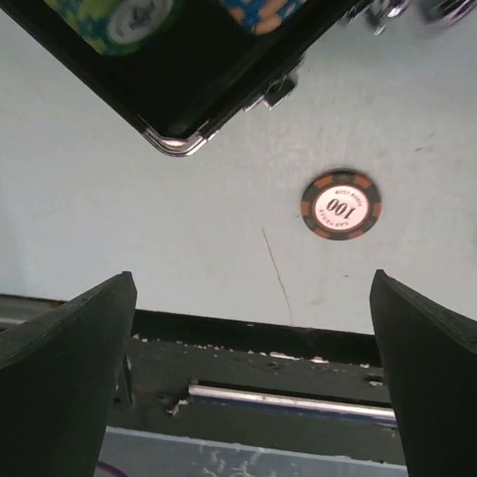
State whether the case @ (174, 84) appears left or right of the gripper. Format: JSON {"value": "left"}
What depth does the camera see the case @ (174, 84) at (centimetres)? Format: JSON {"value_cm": 16.1}
